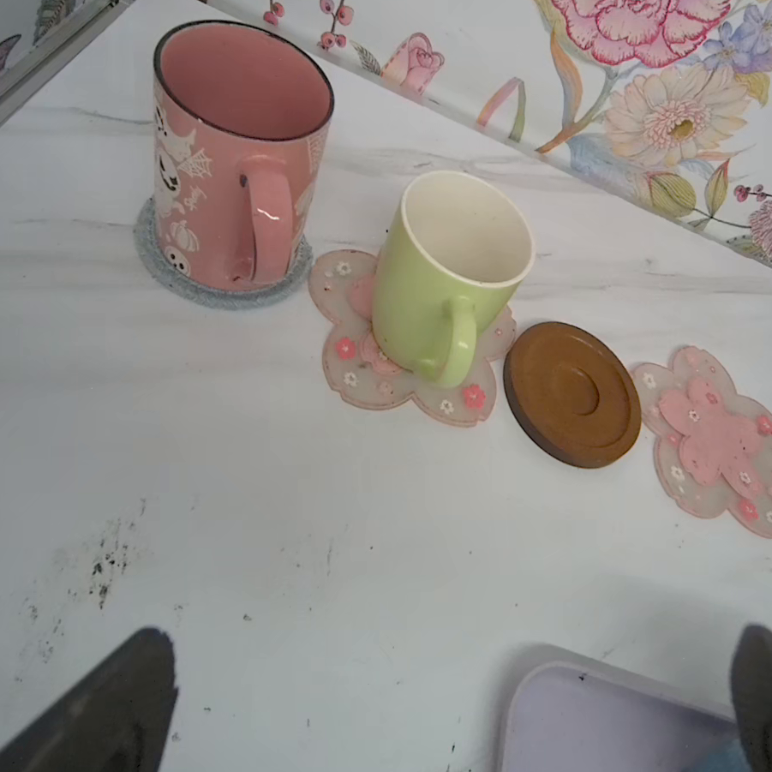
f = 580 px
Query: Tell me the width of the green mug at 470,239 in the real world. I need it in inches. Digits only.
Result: 2.9
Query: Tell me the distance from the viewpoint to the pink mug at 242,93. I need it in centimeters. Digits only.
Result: 33.3
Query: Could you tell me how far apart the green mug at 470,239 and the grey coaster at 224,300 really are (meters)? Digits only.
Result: 0.157
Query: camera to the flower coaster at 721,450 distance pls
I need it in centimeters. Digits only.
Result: 45.9
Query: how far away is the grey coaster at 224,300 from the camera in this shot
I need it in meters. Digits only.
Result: 0.359
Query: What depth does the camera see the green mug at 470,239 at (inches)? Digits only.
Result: 14.3
